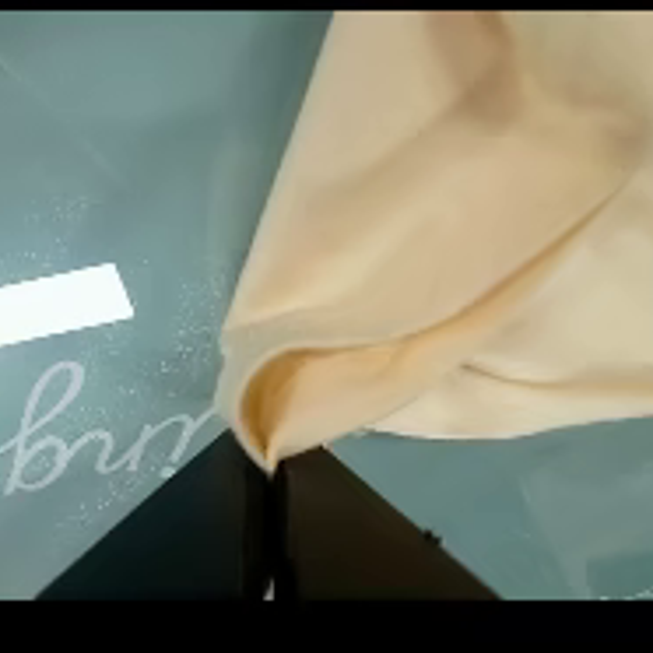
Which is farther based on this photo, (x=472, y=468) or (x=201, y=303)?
(x=472, y=468)

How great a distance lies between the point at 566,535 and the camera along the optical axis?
9.87 inches

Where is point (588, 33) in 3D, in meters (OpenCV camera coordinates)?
(0.045, -0.051, 0.149)

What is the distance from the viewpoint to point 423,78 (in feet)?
0.482

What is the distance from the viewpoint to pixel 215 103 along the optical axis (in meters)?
0.150

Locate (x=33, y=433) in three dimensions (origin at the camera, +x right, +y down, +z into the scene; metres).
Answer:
(-0.070, 0.026, 0.197)

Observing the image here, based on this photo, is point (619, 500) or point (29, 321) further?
point (619, 500)

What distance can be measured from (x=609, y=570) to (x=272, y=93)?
189 millimetres

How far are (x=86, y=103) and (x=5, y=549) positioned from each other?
135 mm

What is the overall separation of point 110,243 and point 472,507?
0.128 meters

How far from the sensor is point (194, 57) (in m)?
0.145

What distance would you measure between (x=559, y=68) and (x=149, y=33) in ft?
0.237

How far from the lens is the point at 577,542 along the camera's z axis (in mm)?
253

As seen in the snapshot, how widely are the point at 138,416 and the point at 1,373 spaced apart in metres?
0.033

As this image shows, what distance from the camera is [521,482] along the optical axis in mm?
233

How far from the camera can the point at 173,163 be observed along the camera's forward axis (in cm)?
15.7

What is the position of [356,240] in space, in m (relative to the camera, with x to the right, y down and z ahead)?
(0.005, -0.016, 0.156)

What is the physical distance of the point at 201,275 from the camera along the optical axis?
0.568 feet

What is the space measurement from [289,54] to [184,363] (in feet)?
0.240

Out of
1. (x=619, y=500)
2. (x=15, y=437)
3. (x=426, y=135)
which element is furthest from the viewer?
(x=619, y=500)

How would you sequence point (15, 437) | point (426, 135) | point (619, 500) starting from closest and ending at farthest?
point (426, 135) < point (15, 437) < point (619, 500)

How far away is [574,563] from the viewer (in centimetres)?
26.0
